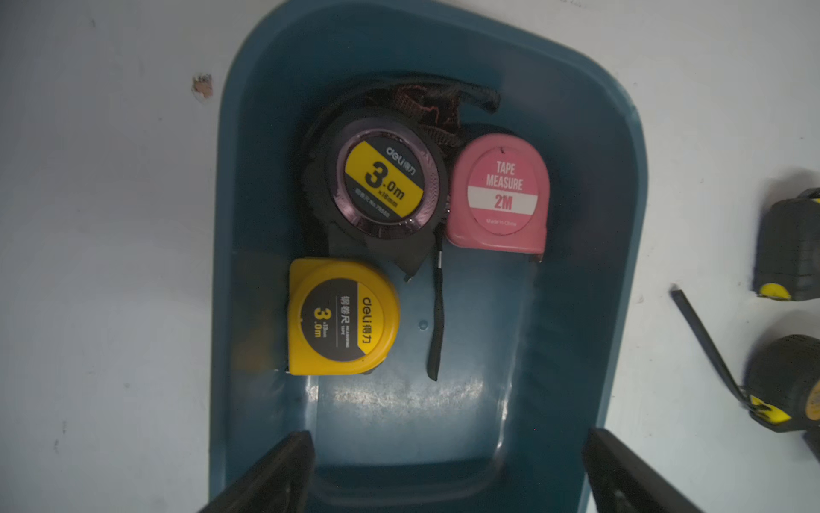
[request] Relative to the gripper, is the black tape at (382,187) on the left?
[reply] yep
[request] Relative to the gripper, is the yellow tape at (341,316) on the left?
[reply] yep
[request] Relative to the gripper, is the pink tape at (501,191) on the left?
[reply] nope
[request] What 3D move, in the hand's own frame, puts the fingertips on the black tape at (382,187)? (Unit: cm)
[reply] Left by 2.1 cm; up by 6.2 cm; forward by 6.5 cm.
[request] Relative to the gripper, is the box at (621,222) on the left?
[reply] nope
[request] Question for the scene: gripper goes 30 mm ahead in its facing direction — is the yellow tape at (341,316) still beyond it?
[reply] yep
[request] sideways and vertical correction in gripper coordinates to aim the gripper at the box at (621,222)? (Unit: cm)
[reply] Right by 9.3 cm; up by 4.5 cm.
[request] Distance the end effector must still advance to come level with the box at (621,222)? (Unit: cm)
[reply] About 7.3 cm.
